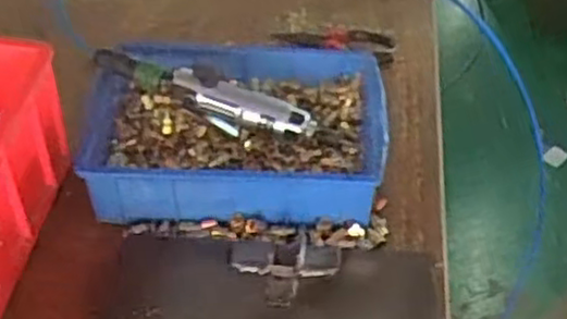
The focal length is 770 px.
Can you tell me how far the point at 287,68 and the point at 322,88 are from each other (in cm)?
4.5

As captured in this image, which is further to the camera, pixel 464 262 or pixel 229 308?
pixel 464 262

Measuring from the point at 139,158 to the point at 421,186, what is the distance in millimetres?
304

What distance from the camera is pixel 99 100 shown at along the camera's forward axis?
2.985 feet

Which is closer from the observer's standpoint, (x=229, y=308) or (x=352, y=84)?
(x=229, y=308)

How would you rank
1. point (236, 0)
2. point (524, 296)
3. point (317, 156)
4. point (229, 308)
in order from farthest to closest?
point (524, 296) > point (236, 0) > point (317, 156) > point (229, 308)

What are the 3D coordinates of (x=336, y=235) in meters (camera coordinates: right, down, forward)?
(0.053, 0.075, 0.761)

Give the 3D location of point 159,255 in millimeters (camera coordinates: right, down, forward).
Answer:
(-120, 93, 753)

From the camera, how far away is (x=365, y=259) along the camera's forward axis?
73.5 cm

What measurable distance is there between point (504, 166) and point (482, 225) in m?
0.252

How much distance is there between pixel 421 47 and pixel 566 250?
0.917 m

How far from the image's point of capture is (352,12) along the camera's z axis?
1047mm

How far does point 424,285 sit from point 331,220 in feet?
0.368

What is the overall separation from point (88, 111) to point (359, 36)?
1.181 ft

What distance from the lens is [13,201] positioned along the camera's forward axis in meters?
0.732

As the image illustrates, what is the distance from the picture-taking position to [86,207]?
80.5 centimetres

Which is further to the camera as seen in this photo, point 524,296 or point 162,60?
point 524,296

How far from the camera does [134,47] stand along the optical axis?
872 millimetres

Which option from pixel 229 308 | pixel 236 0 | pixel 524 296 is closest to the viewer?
pixel 229 308

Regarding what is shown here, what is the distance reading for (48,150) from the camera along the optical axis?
2.558 ft

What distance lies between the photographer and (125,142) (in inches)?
32.42

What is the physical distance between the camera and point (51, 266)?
0.765 metres

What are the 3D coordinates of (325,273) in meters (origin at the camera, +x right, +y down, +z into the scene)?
(0.040, 0.108, 0.722)
